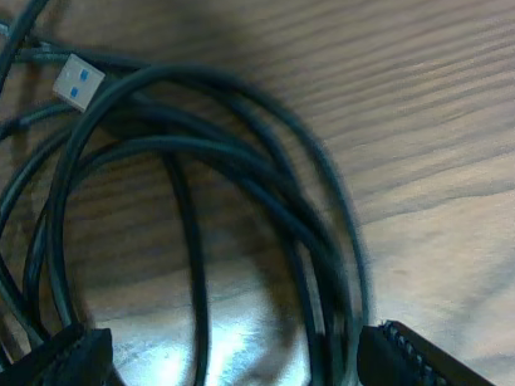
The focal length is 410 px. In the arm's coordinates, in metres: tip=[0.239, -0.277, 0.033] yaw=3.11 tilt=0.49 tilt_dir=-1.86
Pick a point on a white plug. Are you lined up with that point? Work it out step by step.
White plug: at (79, 78)
Where the gripper would land: (215, 307)
Error right in the image ≈ -0.042 m
Error up in the image ≈ 0.073 m
Image right, in the arm's axes = (cos(yaw), sin(yaw)) = (cos(3.11), sin(3.11)) = (-1.000, 0.032)
Image up, in the arm's axes = (-sin(yaw), cos(yaw)) = (-0.032, -1.000)
Move = error right · image right + error up · image up = -0.042 · (-1.000, 0.032) + 0.073 · (-0.032, -1.000) = (0.040, -0.074) m
Goal = tip + move = (0.239, -0.277) + (0.040, -0.074) = (0.279, -0.351) m
Length of the move = √(0.040² + (-0.074)²) = 0.084 m
Lined up (within 0.02 m)? 0.084 ≥ 0.02, so no
